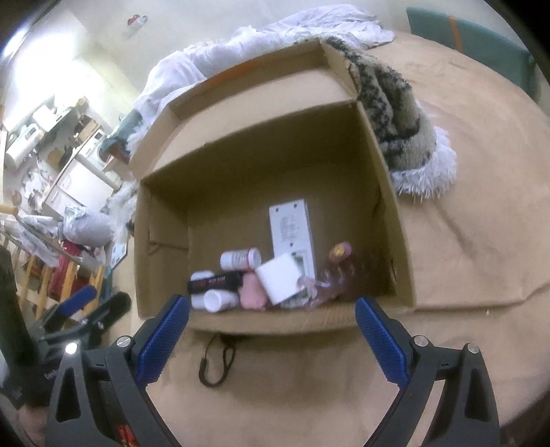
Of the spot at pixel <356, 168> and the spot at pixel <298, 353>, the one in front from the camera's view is the spot at pixel <298, 353>.
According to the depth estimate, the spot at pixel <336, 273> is 20.6 centimetres from the camera.
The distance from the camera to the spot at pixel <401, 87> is 20.8 centimetres.
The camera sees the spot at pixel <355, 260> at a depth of 21.8 centimetres.
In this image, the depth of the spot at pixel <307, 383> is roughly 18.8 centimetres.
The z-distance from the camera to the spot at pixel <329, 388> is 17.7 centimetres.
